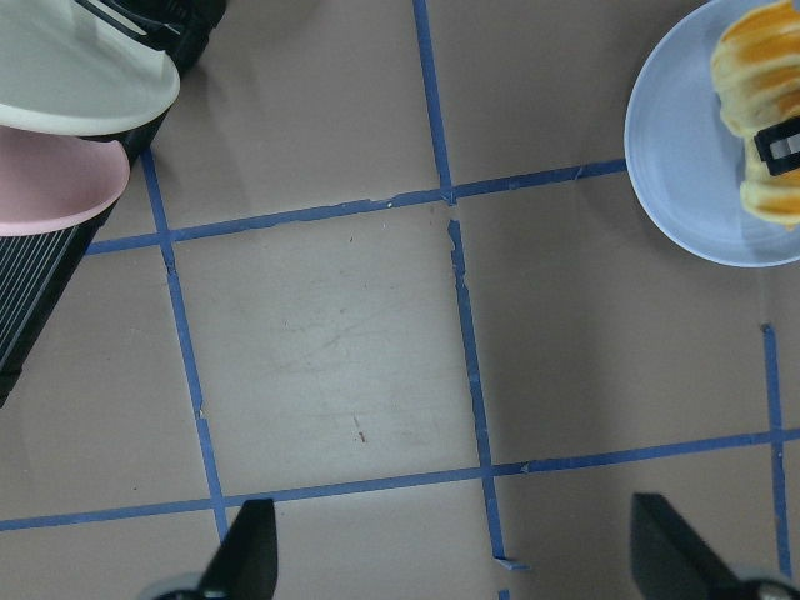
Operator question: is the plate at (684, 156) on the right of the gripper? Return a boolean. true
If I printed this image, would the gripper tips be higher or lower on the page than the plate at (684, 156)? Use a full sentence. The gripper tips are lower in the image.
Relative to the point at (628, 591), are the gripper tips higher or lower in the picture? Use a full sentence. The gripper tips are higher in the picture.
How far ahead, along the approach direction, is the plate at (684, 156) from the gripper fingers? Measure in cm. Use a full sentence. Only counting the approach direction, the plate at (684, 156) is forward of the fingertip plane by 30.5 centimeters.
